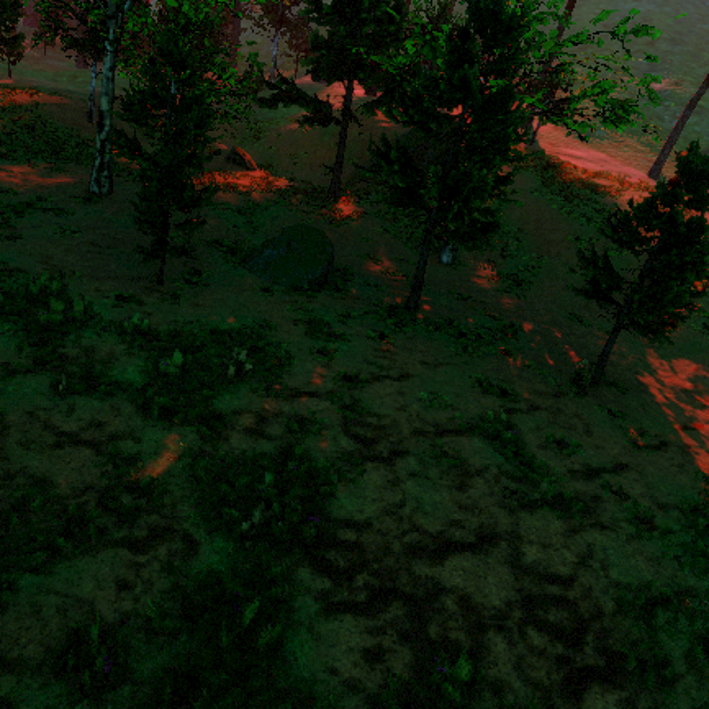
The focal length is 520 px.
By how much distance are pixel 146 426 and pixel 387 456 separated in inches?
165

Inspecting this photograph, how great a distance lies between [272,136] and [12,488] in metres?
30.9

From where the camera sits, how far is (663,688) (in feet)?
22.1

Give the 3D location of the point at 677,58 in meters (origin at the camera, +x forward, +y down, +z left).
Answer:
(54.09, -32.11, -34.85)

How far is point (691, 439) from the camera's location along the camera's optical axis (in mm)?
12757

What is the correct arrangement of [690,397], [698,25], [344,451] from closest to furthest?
[344,451] < [690,397] < [698,25]

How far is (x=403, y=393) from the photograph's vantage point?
38.2 ft

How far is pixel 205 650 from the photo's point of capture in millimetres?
5895

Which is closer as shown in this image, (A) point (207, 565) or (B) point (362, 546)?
(A) point (207, 565)

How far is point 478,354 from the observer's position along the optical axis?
1426 centimetres

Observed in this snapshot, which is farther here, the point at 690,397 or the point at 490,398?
the point at 690,397

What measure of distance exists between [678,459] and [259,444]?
9117 millimetres

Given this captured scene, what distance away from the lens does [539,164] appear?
2933 centimetres

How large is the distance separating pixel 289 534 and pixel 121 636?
2.22 metres

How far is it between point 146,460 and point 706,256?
12.3 meters

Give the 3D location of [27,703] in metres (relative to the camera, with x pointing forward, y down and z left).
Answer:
(5.23, 3.24, 3.08)

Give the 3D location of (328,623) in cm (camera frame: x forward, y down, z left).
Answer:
(659, 317, 32)

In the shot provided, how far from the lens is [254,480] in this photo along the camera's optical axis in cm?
821

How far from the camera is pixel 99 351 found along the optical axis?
1055cm

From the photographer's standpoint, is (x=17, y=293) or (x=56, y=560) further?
(x=17, y=293)

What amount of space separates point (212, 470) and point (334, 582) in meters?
2.61

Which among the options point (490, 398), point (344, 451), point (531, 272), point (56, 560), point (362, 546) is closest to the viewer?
point (56, 560)

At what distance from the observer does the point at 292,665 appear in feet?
19.9
